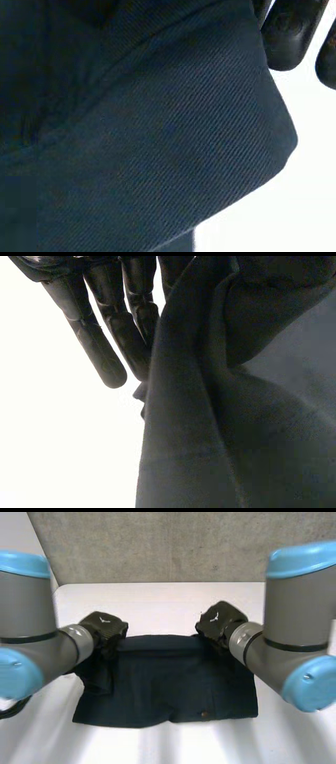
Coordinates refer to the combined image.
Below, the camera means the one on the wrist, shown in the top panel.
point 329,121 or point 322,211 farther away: Point 329,121.
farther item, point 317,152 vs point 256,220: Point 317,152.
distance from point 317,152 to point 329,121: 6.7 cm.
